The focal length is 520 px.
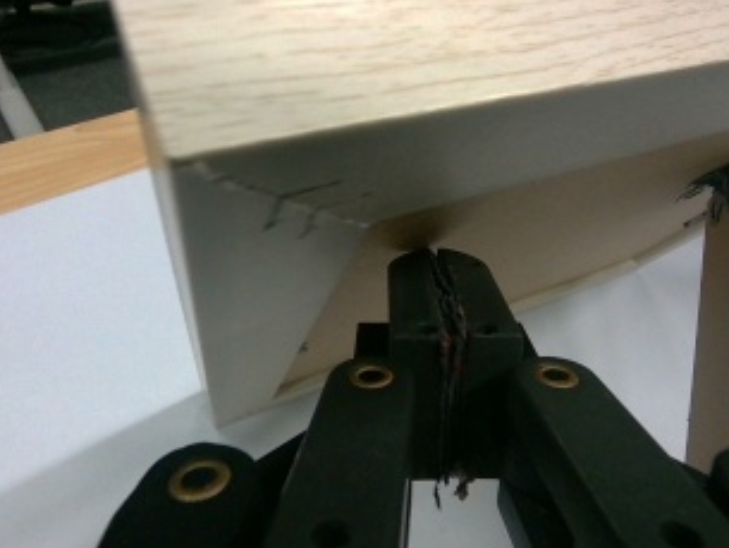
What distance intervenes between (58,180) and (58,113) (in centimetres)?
130.3

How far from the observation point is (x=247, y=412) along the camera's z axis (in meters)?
0.215

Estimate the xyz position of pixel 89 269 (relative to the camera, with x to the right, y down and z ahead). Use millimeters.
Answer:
(-140, -2, 269)

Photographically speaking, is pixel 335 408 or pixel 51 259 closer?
pixel 335 408

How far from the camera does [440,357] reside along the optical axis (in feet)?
0.262

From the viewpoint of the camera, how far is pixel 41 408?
0.217 metres

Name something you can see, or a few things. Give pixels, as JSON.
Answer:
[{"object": "leg", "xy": [720, 314]}]

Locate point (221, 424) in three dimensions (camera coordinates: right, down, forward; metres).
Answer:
(-0.058, 0.061, 0.211)

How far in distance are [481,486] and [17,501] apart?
176 millimetres

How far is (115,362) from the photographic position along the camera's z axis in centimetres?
23.4

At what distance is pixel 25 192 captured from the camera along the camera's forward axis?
32.9cm

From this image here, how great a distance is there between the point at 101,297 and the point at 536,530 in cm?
24.3

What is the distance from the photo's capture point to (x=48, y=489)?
0.643 ft

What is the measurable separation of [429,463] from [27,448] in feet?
0.629

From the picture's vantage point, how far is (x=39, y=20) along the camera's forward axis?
5.559ft

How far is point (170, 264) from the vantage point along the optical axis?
0.276m

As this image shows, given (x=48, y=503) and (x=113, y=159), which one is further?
(x=113, y=159)

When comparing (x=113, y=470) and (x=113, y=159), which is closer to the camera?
(x=113, y=470)
